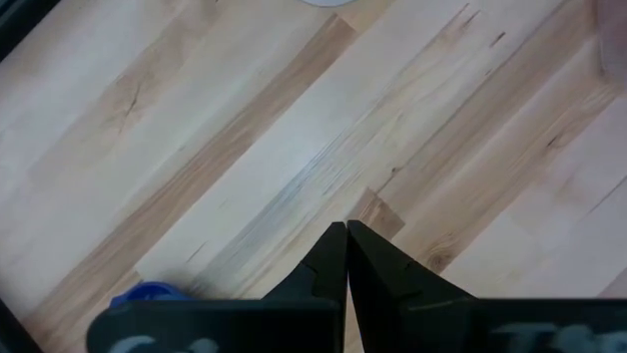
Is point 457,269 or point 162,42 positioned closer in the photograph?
point 457,269

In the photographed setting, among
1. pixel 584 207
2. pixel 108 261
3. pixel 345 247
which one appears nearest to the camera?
pixel 345 247

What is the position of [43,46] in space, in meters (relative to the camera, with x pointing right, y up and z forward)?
(-0.246, 0.118, 0.294)

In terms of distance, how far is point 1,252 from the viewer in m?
0.281

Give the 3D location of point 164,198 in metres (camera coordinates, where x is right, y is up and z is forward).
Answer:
(-0.124, -0.018, 0.270)

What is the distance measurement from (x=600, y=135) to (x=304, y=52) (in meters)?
0.236

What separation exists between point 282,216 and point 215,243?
0.059 metres

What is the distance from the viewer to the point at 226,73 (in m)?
0.275

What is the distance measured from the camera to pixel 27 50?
0.968 ft

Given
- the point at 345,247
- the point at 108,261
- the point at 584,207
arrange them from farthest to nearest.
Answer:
the point at 108,261 > the point at 584,207 > the point at 345,247

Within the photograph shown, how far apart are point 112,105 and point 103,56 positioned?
4.7cm

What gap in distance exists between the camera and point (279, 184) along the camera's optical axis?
262 mm

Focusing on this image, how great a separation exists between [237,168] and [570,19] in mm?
287

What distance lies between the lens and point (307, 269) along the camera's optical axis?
0.070 m

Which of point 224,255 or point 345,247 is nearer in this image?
point 345,247

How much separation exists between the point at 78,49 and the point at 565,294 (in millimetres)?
447

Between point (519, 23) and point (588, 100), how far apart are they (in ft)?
0.260

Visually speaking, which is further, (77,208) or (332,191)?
(77,208)

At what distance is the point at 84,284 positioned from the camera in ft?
0.888

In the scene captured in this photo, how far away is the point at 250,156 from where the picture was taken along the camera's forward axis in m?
0.266

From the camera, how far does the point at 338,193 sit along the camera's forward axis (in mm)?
257

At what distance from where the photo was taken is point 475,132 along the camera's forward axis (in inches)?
9.85

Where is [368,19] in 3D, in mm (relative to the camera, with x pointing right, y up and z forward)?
(45, 129, 267)
